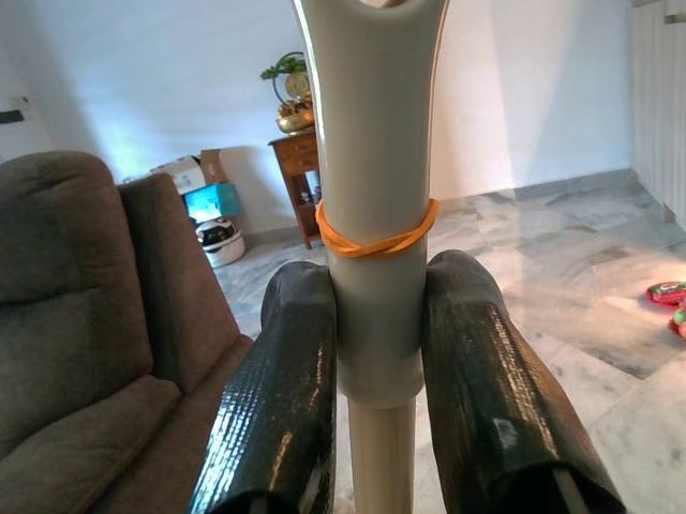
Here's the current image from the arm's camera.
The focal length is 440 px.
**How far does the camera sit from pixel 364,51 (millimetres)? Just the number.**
63

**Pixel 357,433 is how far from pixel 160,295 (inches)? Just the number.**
29.0

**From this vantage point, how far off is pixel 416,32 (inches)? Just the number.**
2.5

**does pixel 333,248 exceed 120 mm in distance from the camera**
no

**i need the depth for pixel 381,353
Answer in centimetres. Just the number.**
9.2

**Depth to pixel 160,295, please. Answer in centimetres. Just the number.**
77.1

